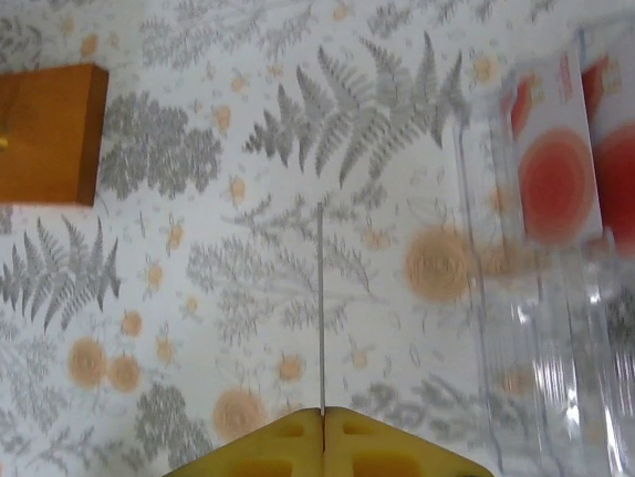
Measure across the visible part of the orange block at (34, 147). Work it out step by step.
Physical size ≈ 12.0 cm
Edge pixels: (34, 70), (34, 204)
Size in pixels = 204 - 70 = 134 px
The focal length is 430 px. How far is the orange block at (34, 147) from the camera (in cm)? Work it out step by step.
Depth = focal length × physical size / size in pixels = 430 × 12.0 / 134 = 38.5 cm
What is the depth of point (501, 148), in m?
0.255
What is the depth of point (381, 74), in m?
0.284
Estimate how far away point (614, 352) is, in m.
0.228
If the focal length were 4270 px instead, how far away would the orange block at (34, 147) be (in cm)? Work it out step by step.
Depth = focal length × physical size / size in pixels = 4270 × 12.0 / 134 = 382.4 cm
